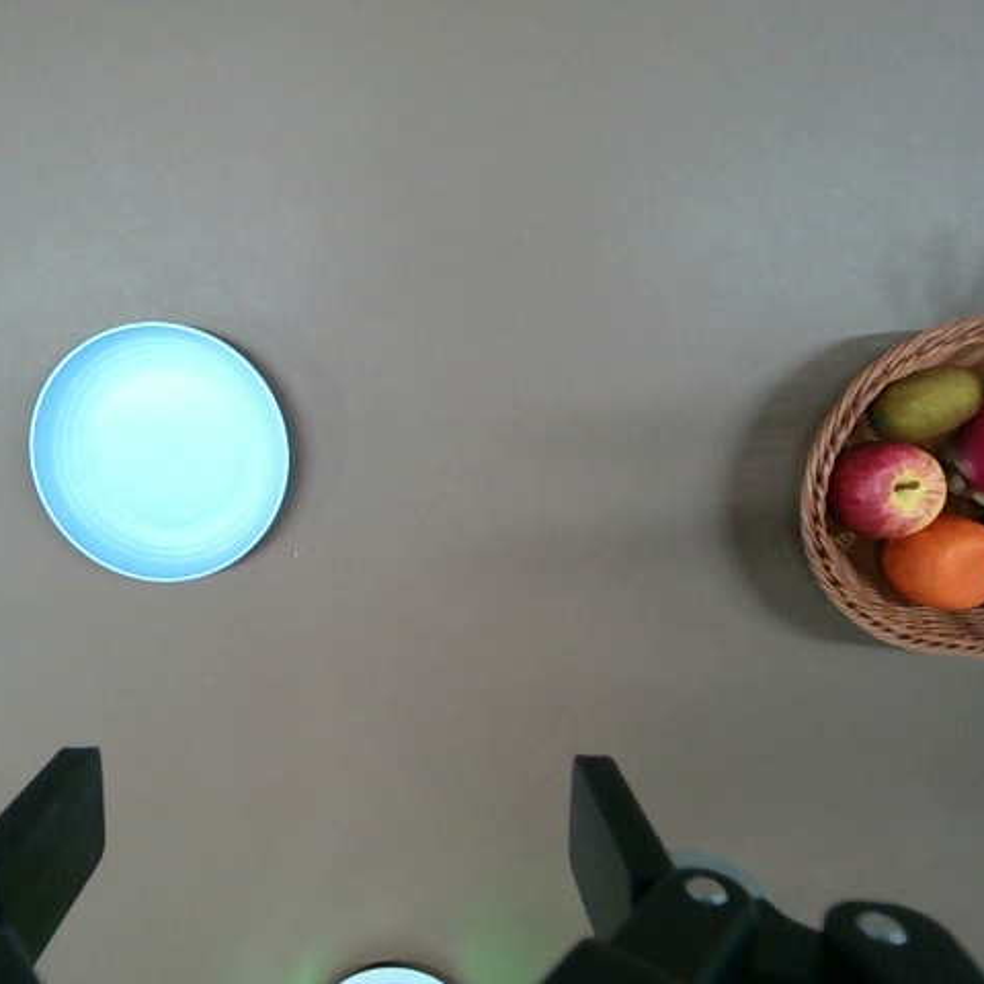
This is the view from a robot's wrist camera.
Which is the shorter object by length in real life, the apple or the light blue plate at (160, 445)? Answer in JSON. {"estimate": "apple"}
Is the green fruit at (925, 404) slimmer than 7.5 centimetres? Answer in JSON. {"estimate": true}
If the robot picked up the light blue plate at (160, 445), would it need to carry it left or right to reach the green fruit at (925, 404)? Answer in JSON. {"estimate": "right"}
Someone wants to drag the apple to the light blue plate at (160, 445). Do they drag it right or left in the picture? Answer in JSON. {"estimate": "left"}
